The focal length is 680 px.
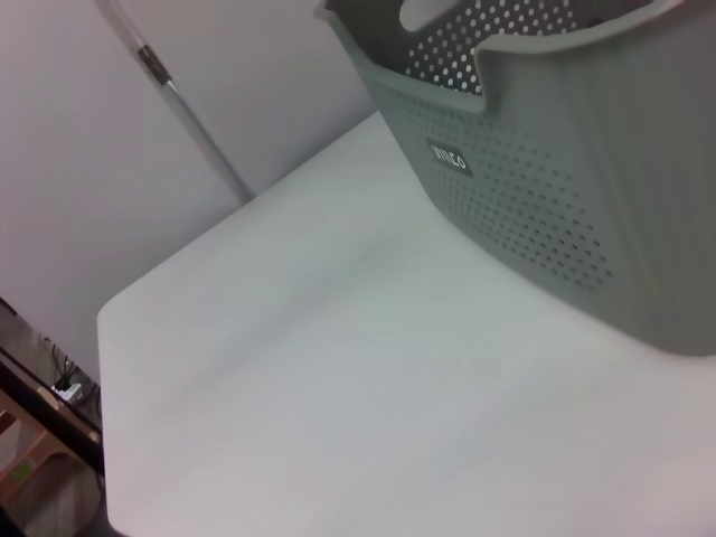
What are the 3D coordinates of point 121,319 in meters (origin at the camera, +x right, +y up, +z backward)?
(-0.267, -0.052, -0.747)

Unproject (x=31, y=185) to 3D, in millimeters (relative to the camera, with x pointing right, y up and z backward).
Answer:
(-370, 97, -761)

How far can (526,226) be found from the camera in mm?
380

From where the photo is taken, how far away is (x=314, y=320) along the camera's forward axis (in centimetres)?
55.7

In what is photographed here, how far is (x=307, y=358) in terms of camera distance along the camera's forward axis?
0.524 m

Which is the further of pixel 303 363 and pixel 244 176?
pixel 244 176

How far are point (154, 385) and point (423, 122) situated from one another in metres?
0.351

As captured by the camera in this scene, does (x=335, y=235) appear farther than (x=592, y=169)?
Yes

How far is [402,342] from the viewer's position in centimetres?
48.0

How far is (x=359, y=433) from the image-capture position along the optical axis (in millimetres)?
435

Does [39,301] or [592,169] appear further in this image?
[39,301]

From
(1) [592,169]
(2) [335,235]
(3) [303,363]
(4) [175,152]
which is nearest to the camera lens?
(1) [592,169]

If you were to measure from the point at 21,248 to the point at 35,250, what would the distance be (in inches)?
0.55

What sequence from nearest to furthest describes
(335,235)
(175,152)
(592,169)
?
1. (592,169)
2. (335,235)
3. (175,152)

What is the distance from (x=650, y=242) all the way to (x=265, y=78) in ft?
1.947

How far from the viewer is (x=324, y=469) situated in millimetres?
427

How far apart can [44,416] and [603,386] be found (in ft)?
3.908

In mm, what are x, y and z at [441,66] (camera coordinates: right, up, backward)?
(67, 179, -590)

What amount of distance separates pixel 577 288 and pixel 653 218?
8.8 cm

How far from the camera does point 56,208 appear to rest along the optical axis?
0.780 metres

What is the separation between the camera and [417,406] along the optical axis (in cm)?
42.6

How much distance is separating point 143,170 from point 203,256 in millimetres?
128

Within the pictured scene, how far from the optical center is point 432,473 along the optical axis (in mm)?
383
